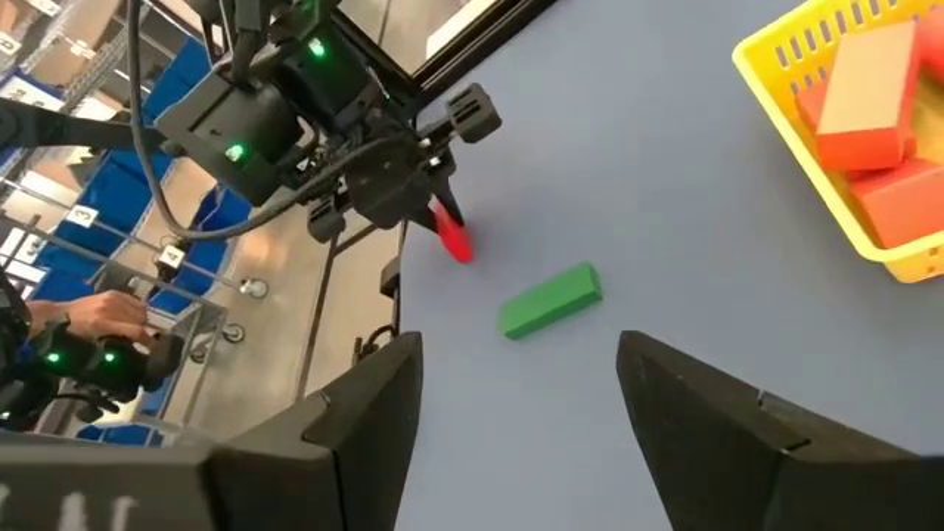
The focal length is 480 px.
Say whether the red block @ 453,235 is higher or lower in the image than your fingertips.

Higher.

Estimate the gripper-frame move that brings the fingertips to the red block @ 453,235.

2.9 cm left / 6.7 cm down / 31.7 cm forward.

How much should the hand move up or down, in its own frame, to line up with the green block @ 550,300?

7.9 cm down.

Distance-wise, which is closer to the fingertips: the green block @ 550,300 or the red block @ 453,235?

The green block.

